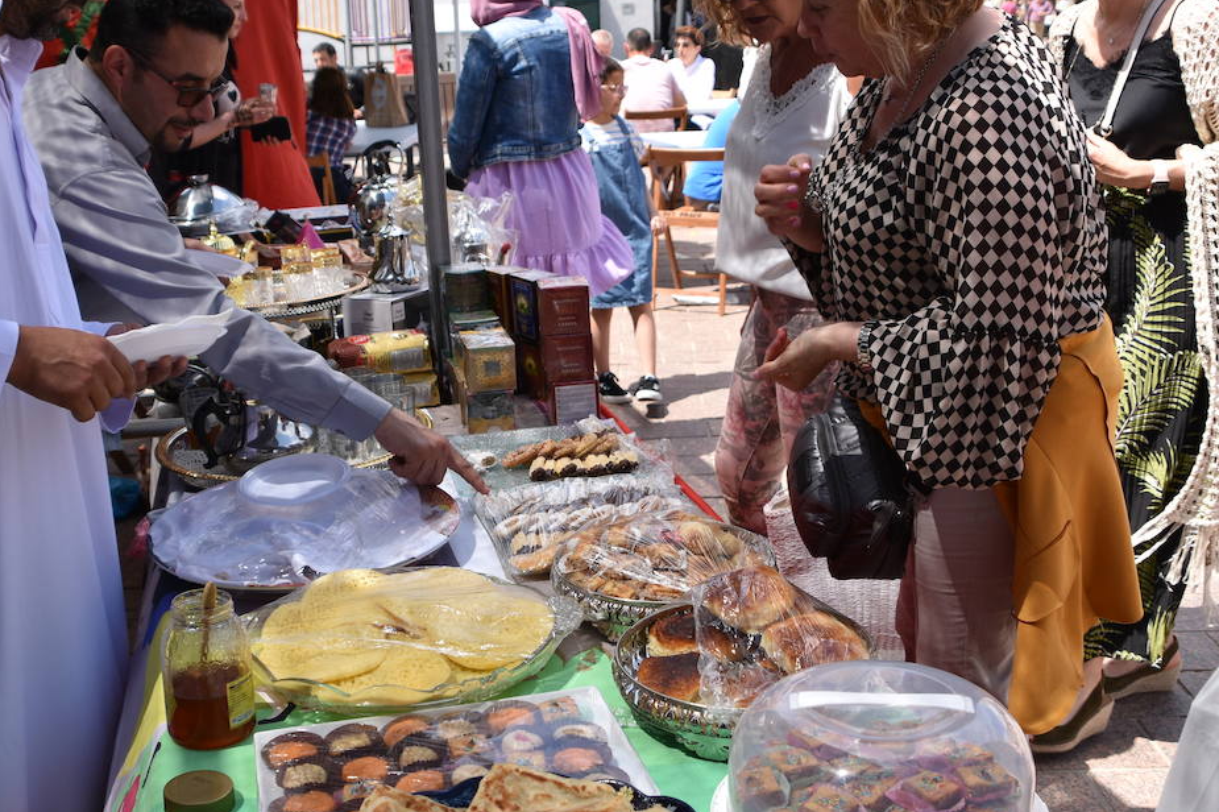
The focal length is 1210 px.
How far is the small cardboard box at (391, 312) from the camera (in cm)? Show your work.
Edge pixels: (342, 312), (428, 307)
Physical span ~ 24.3 cm
Apparent span = sqrt((428 - 342)**2 + (312 - 307)**2) = 86 px
Distance from the camera = focal length * physical span / apparent span = 1210 * 24.3 / 86 = 341.9 cm
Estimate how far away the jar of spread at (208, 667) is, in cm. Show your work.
Edge pixels: (202, 587), (220, 749)
Physical span ~ 20.6 cm
Apparent span = sqrt((220 - 202)**2 + (749 - 587)**2) = 163 px
Distance from the camera = focal length * physical span / apparent span = 1210 * 20.6 / 163 = 152.9 cm
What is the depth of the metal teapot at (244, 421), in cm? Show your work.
Edge pixels: (191, 373), (309, 441)
Physical span ~ 29.8 cm
Apparent span = sqrt((309 - 191)**2 + (441 - 373)**2) = 136 px
Distance from the camera = focal length * physical span / apparent span = 1210 * 29.8 / 136 = 265.1 cm
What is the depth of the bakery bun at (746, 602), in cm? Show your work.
Edge pixels: (694, 595), (798, 596)
Physical span ~ 14.1 cm
Apparent span = sqrt((798 - 694)**2 + (596 - 595)**2) = 104 px
Distance from the camera = focal length * physical span / apparent span = 1210 * 14.1 / 104 = 164.0 cm
